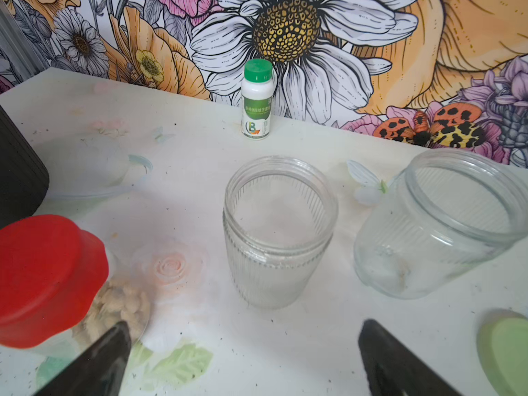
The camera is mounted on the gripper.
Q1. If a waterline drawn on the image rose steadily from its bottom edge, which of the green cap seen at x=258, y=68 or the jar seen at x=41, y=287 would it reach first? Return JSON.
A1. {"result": "the jar"}

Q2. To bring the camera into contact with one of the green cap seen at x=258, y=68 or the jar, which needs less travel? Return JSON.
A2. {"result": "the jar"}

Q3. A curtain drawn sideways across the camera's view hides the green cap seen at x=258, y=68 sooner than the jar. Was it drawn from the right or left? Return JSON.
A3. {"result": "right"}

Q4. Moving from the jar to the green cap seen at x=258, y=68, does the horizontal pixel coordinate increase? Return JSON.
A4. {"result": "yes"}

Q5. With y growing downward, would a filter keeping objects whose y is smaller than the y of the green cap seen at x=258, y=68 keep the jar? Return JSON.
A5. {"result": "no"}

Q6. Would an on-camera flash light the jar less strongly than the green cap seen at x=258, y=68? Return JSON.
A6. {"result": "no"}

